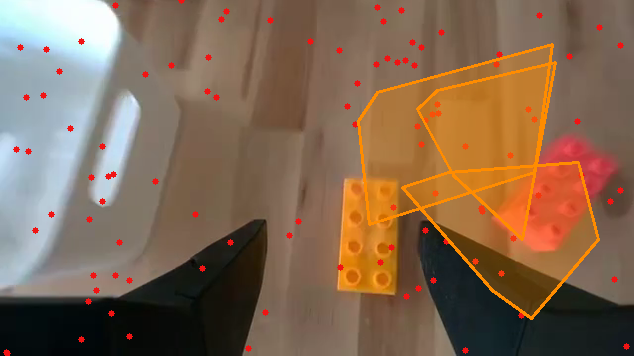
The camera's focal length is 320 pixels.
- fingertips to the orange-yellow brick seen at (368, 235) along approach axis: 0.060 m
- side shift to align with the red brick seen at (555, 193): 0.119 m right
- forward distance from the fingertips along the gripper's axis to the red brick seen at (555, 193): 0.065 m
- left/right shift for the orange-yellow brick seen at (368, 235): 0.017 m right
